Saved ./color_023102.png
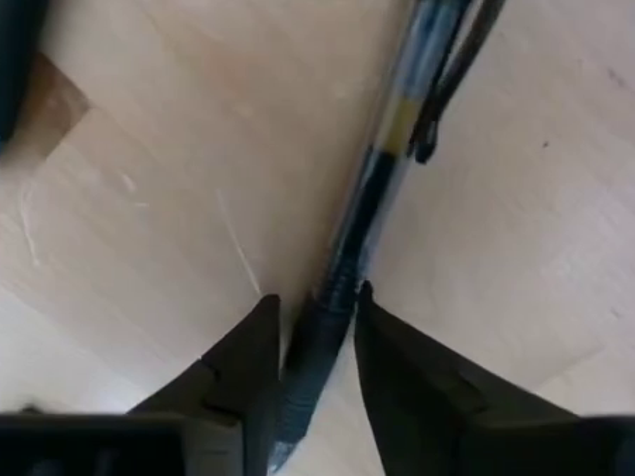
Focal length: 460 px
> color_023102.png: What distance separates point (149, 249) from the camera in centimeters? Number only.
10.4
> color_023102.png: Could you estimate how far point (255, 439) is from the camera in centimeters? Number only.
6.8
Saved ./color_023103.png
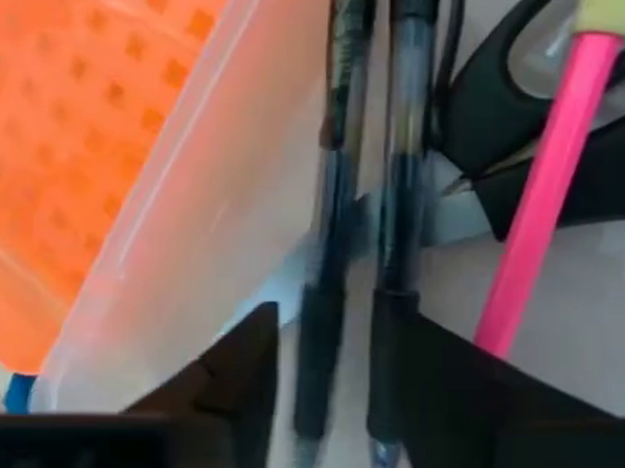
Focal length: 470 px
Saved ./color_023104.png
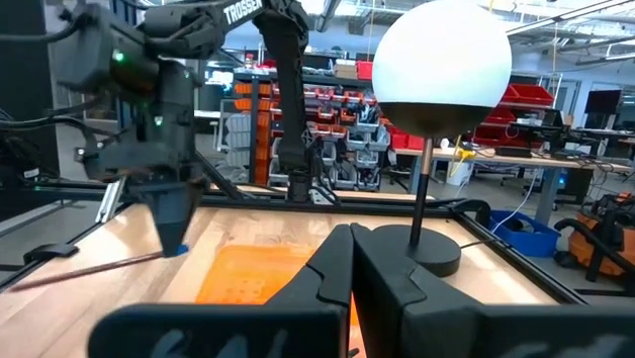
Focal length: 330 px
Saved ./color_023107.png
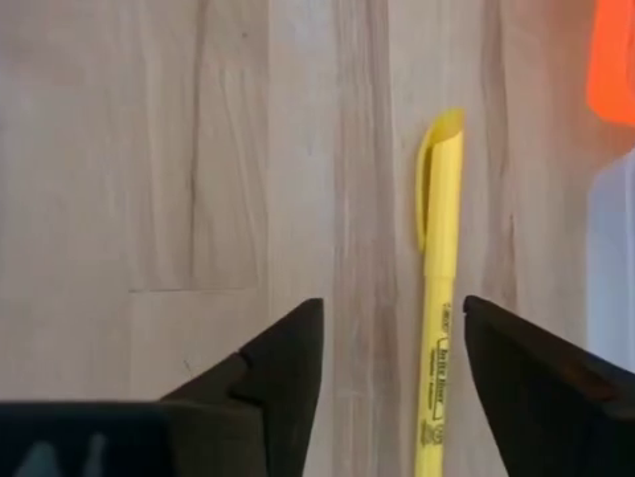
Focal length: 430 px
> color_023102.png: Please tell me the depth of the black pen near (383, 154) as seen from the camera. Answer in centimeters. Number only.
8.9
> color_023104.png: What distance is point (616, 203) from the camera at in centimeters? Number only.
219.9
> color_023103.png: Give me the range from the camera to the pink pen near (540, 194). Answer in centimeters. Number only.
8.3
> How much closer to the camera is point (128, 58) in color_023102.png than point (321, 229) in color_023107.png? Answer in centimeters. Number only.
6.1
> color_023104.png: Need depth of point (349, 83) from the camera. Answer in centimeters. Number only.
226.2
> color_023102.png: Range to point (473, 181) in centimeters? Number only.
9.5
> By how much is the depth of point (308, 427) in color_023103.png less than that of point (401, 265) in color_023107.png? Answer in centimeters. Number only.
3.5
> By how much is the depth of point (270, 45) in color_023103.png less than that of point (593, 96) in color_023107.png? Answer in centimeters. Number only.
2.0
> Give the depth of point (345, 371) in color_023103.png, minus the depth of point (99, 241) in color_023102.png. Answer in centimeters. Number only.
2.3
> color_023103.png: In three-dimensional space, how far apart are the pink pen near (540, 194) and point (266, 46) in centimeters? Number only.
8.4
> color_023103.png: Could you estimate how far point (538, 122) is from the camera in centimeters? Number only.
9.3
